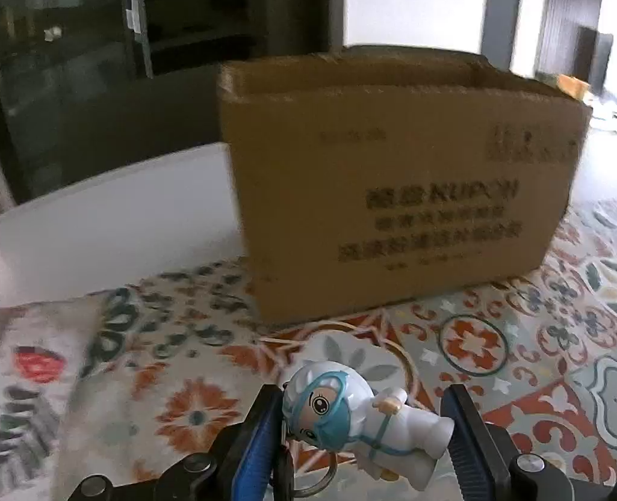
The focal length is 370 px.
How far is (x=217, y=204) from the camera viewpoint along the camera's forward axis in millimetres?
395

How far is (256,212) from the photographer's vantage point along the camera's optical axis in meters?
0.19

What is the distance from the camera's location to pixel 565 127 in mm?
185

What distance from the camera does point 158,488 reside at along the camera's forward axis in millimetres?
63

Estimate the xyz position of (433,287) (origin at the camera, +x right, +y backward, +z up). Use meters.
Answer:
(0.089, -0.254, -0.025)

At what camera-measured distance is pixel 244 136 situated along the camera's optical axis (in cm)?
16.3

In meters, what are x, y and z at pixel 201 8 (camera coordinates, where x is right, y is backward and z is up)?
(-0.935, -2.466, 1.983)

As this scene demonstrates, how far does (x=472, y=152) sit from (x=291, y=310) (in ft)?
0.48

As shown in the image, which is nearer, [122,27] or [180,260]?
[180,260]

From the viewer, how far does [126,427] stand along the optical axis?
195 mm

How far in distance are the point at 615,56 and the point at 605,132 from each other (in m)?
2.85

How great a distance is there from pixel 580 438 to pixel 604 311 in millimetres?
131

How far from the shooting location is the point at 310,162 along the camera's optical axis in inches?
6.98

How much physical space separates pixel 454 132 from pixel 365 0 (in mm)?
1297

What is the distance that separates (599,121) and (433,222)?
9.738 ft

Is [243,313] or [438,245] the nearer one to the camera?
[438,245]

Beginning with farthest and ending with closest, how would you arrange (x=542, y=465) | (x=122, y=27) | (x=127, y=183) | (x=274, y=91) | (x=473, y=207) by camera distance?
(x=122, y=27) → (x=127, y=183) → (x=274, y=91) → (x=473, y=207) → (x=542, y=465)

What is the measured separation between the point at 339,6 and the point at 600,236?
47.71 inches

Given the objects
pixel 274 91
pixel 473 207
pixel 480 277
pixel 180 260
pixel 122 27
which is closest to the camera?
pixel 473 207

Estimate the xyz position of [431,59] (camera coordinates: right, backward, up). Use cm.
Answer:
(10.2, -28.8, 17.5)

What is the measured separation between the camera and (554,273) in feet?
0.90

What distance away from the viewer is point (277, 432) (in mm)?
98

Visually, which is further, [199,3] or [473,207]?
[199,3]
